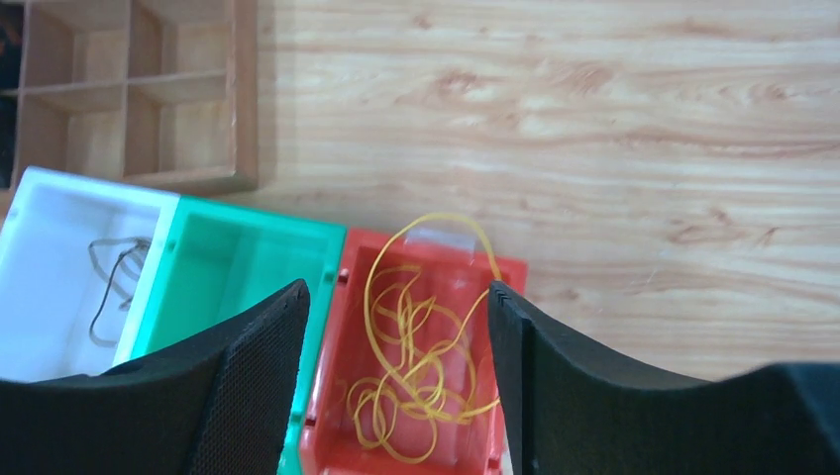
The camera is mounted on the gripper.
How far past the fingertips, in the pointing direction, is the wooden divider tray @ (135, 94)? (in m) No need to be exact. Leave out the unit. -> 0.24
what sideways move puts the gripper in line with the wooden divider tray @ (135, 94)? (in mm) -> left: 230
